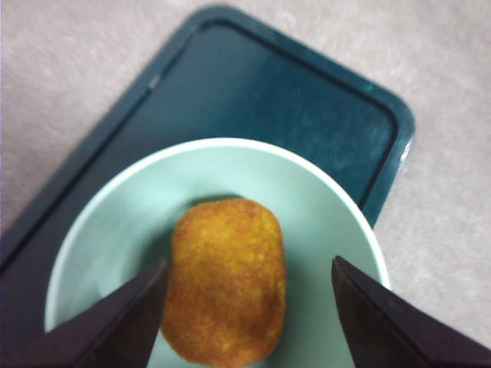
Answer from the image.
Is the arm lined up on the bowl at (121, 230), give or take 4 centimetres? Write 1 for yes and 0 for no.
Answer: 0
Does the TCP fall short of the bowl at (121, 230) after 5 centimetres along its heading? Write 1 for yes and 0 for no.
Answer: 0
